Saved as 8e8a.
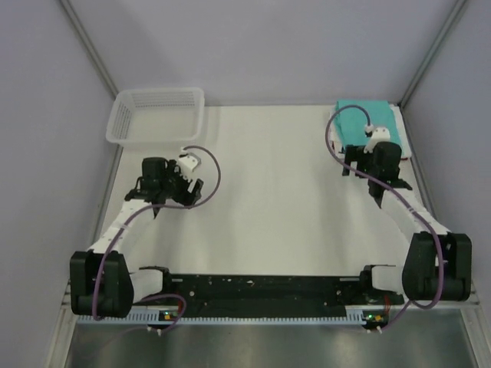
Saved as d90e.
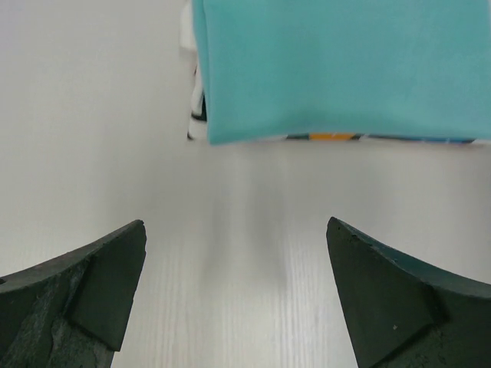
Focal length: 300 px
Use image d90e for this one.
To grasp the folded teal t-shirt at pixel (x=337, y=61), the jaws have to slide right.
